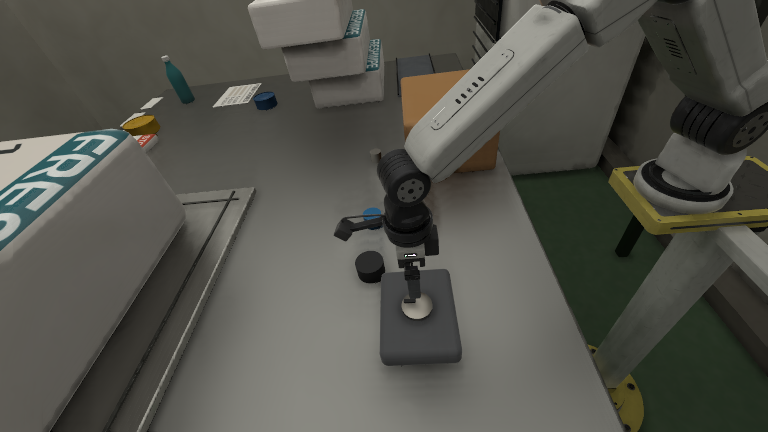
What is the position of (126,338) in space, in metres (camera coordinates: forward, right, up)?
(0.696, -0.538, -0.256)

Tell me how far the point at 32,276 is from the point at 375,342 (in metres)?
0.586

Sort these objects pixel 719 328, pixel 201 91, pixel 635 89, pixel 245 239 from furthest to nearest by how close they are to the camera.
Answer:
pixel 635 89 → pixel 201 91 → pixel 719 328 → pixel 245 239

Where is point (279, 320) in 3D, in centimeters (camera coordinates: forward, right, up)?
(70.7, -22.2, -22.2)

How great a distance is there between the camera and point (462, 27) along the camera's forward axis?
2980mm

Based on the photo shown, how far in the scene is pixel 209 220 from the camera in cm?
94.8

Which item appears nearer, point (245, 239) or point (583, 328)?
point (245, 239)

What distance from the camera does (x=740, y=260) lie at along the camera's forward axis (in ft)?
1.739

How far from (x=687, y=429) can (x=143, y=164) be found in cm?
188.7

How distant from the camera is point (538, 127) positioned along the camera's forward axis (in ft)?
6.604

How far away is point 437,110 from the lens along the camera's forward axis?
0.388 m

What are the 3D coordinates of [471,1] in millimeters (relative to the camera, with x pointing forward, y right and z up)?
(2843, 747, 1830)

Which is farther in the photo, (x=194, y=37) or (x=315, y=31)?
(x=194, y=37)

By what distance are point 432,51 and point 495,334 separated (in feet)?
10.048

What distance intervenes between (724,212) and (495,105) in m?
0.513

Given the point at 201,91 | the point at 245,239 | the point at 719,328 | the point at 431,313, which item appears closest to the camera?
the point at 431,313

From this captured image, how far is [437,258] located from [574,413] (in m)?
0.372

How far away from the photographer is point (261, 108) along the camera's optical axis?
4.979 ft

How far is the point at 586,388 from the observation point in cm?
54.3

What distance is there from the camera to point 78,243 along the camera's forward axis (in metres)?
0.625

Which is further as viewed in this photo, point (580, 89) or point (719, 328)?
point (580, 89)

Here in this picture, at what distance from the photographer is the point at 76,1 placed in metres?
2.871

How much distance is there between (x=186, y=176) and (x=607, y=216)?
6.971 ft
